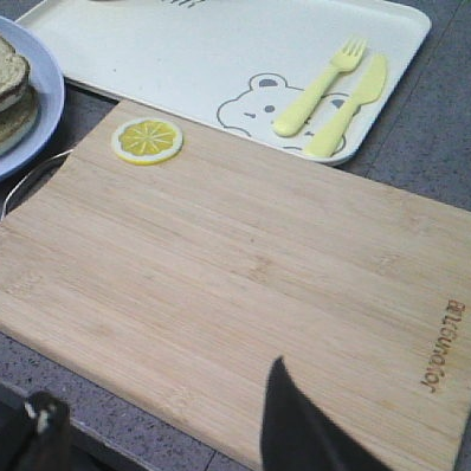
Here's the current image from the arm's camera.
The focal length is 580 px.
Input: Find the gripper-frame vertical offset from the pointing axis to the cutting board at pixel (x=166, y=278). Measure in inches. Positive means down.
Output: 2.8
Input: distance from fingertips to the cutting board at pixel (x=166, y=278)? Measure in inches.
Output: 10.8
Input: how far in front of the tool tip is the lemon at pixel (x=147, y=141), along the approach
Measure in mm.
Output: 383
